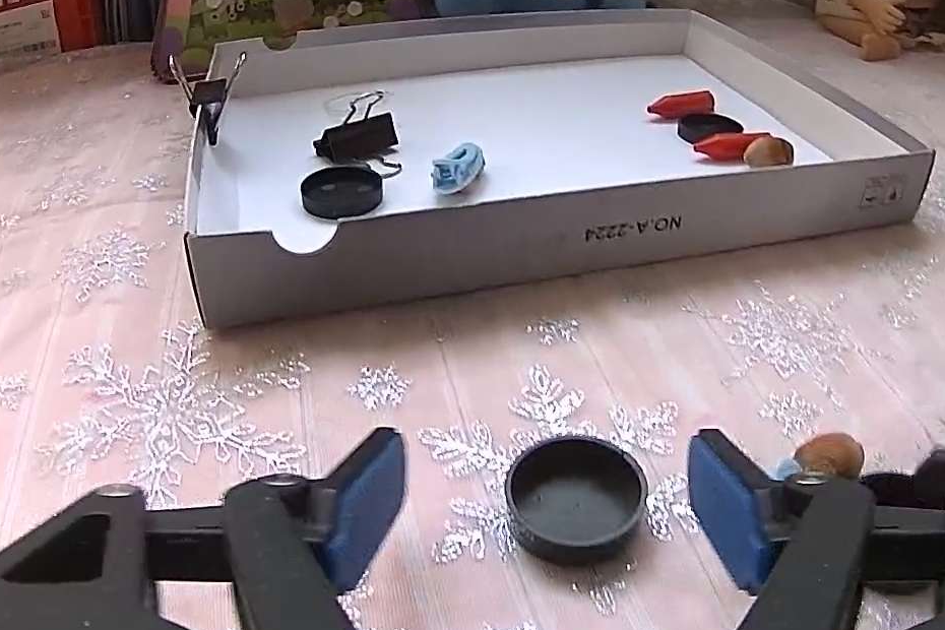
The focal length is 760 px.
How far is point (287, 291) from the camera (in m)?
0.229
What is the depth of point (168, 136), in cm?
35.4
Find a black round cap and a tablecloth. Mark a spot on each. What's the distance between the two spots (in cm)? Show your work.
Black round cap: pixel (578, 513), depth ≈ 17.7 cm
Tablecloth: pixel (49, 352), depth ≈ 21.2 cm
Gap across the image ≈ 17.7 cm
Depth gap = 21.2 - 17.7 = 3.5 cm
Total distance = √(gap across the image² + depth gap²) = √(17.7² + 3.5²) = 18.0 cm
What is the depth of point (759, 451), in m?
0.201
